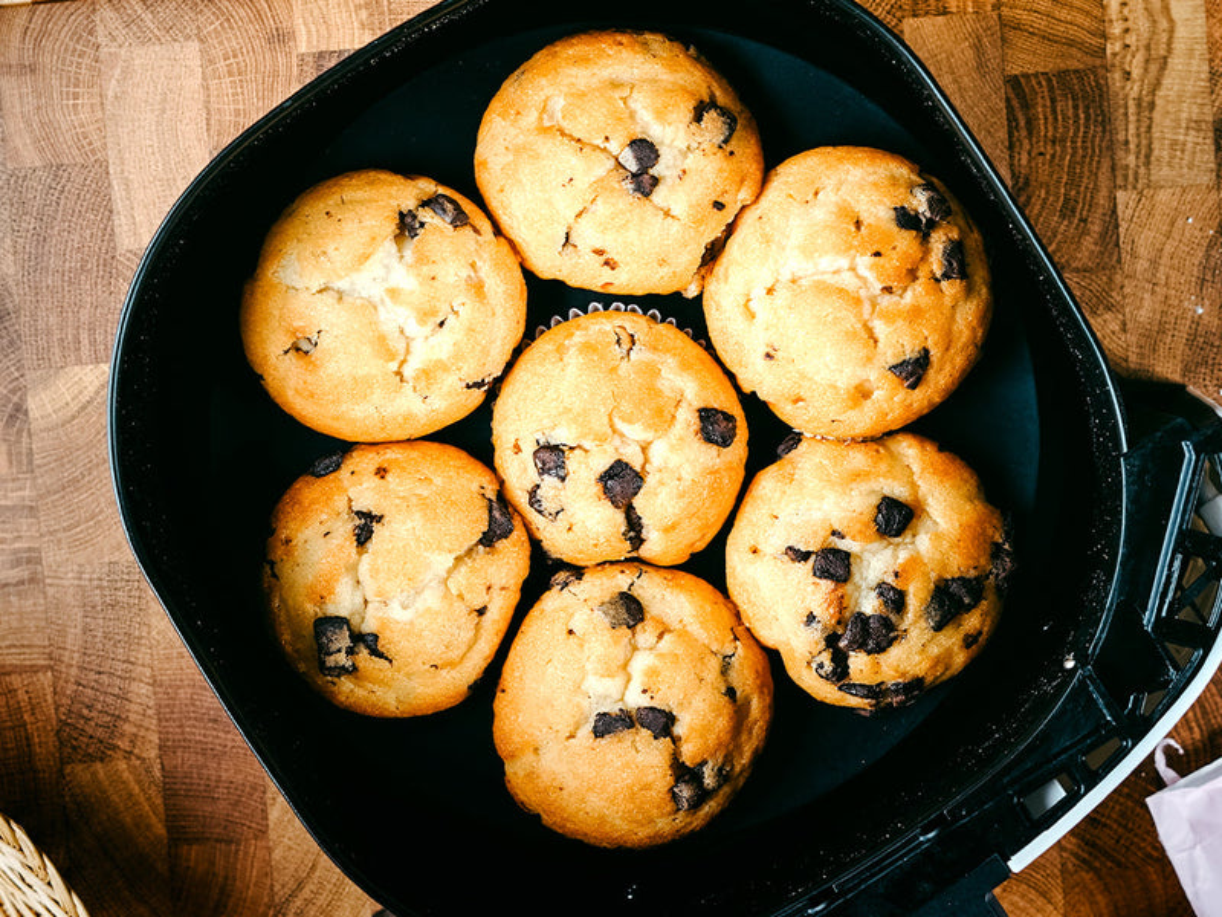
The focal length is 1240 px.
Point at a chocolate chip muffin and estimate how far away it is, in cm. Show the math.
Location: (851, 294)
Edge pixels: (814, 434), (885, 153)
Size in pixels = sqrt((885 - 814)**2 + (434 - 153)**2) = 290 px
True size ~ 7.0 cm
Distance = focal length * true size / size in pixels = 1240 * 7.0 / 290 = 29.9 cm
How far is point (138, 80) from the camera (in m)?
0.35
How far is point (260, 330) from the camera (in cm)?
30.6
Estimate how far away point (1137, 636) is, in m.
0.30
